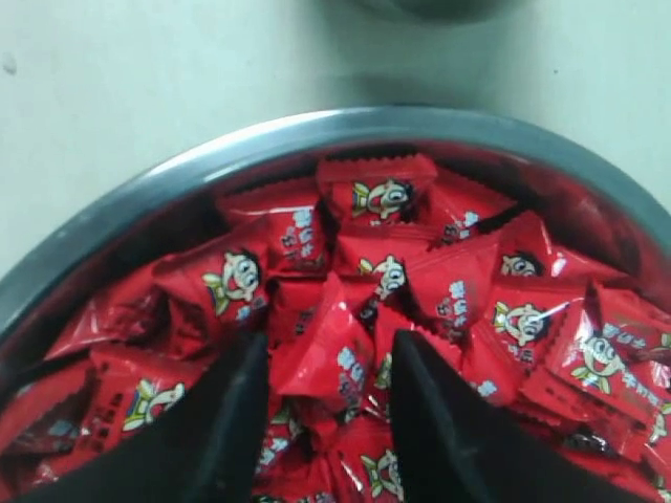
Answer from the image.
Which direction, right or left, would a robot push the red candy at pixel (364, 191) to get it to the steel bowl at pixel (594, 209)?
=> right
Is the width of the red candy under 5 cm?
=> yes
